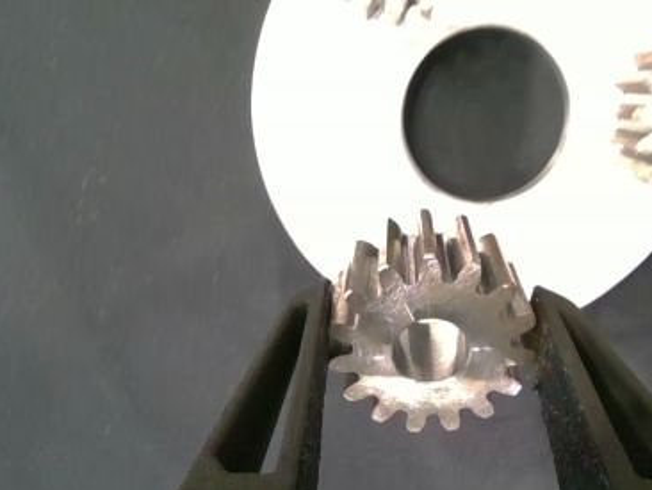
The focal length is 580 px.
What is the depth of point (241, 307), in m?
0.201
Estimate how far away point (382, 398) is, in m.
0.122
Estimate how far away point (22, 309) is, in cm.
20.1
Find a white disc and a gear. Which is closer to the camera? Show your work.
White disc: pixel (585, 221), depth ≈ 18.7 cm
Gear: pixel (435, 318), depth ≈ 11.1 cm
Compare the depths: 11.1 < 18.7
Closer: gear
